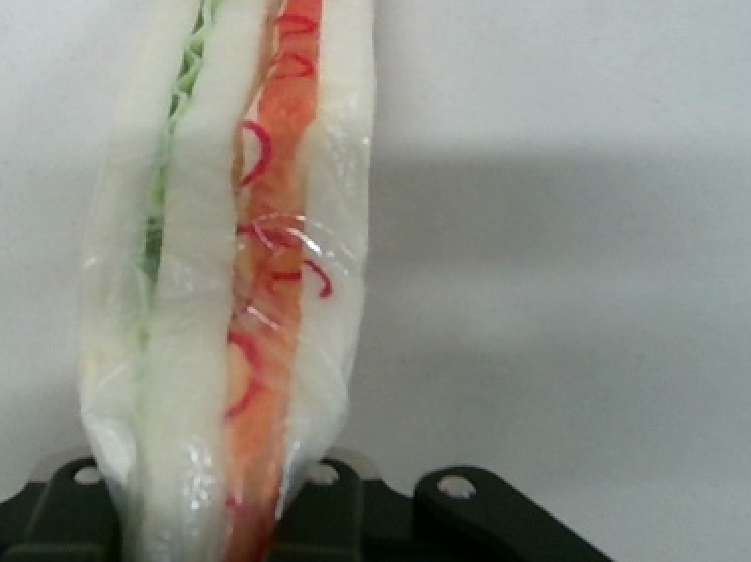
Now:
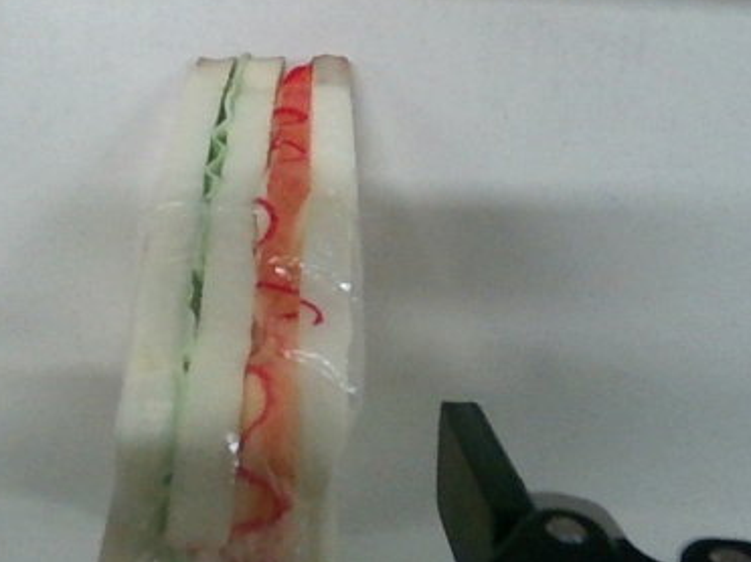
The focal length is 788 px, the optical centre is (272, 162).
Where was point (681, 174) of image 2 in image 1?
[734, 67]
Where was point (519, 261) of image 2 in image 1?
[547, 180]
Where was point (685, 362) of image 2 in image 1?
[743, 287]
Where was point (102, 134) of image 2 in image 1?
[48, 55]
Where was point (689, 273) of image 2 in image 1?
[746, 184]
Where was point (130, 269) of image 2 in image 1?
[92, 213]
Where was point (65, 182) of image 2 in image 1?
[9, 115]
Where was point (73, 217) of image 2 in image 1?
[21, 155]
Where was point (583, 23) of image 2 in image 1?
out of view
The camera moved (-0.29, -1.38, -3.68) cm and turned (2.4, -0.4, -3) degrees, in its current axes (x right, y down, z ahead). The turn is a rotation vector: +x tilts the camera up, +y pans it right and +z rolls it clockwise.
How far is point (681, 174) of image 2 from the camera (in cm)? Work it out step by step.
Match in image 1: (734, 67)
Lens distortion: small
With the camera's turn undone = (734, 67) rotated by (-2.4, 0.4, 3) degrees = (743, 124)
Parallax in x = 743 - 681 = 62 px
Pixels from centre = 743 - 272 = 471 px
Depth = (focal length * move right - pixels from centre * move ahead) / parallax = (788 * (-0.29) - 471 * (-3.68)) / 62 = (-228.52 - (-1733.28)) / 62 = 1504.76 / 62 = 24.3 cm
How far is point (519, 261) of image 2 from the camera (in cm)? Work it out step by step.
Match in image 1: (547, 180)
Lens distortion: small
With the camera's turn undone = (547, 180) rotated by (-2.4, 0.4, 3) degrees = (552, 228)
Parallax in x = 552 - 519 = 33 px
Pixels from centre = 552 - 272 = 280 px
Depth = (focal length * move right - pixels from centre * move ahead) / parallax = (788 * (-0.29) - 280 * (-3.68)) / 33 = (-228.52 - (-1030.4)) / 33 = 801.88 / 33 = 24.3 cm
